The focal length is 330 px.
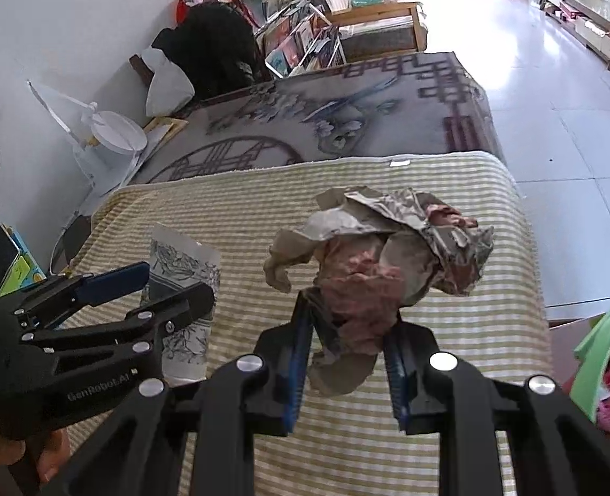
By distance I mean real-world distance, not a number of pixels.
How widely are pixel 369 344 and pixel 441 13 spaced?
3915 mm

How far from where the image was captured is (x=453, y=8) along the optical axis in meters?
2.719

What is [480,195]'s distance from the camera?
32.3cm

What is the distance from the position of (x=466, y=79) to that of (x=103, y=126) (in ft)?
2.579

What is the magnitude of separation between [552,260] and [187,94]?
4.227 feet

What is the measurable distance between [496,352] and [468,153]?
0.251m

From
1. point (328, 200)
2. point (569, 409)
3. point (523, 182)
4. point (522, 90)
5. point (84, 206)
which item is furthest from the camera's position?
point (522, 90)

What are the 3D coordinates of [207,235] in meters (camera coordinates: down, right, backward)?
(-0.016, -0.137, -0.446)

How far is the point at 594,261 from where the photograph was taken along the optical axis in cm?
83.1

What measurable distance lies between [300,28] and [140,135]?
1.106m

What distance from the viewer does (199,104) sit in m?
0.818

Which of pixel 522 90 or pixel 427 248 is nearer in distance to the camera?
pixel 427 248

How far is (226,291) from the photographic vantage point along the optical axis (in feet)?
1.215

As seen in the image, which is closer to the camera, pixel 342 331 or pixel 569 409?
pixel 569 409

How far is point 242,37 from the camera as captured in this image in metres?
0.858

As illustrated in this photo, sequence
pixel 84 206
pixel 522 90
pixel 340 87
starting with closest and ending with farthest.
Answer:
pixel 340 87, pixel 84 206, pixel 522 90

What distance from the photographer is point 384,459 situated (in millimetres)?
212

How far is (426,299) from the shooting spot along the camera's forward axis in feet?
0.917

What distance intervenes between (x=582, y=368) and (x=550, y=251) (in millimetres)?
1029

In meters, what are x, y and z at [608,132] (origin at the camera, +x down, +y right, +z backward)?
(-0.574, 1.574, -1.088)

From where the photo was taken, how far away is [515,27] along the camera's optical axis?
2077 mm

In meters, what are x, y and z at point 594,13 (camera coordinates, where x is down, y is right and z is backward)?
(-1.772, 2.166, -1.258)

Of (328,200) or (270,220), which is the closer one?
(328,200)
